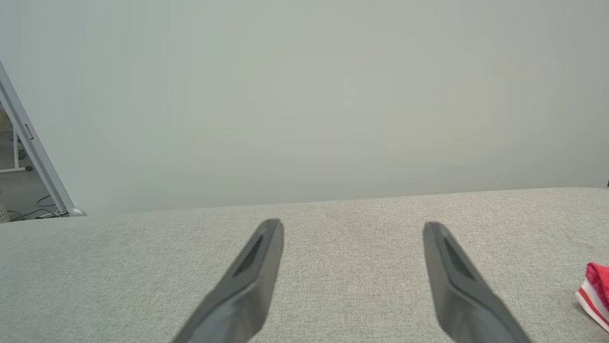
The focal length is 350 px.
Q: The surface at 301,128 or the surface at 475,194: which one is farther away from the camera?
1: the surface at 475,194 2: the surface at 301,128
A: 2
Q: Which object lies further away from the lens, the surface at 189,233 or the surface at 194,147?
1: the surface at 189,233 2: the surface at 194,147
A: 2
Q: Which of the surface at 388,159 or the surface at 493,194 is the shorter distance from the camera?
1: the surface at 493,194 2: the surface at 388,159
A: 1
Q: Give the depth of the surface at 498,192 relative to the camera.
1: 44.8 cm 2: 26.0 cm 3: 15.0 cm 4: 8.7 cm
A: 1
Q: Give me the direct distance from the surface at 301,128 to the surface at 475,194.
1: 15.7 cm 2: 34.1 cm
A: 2
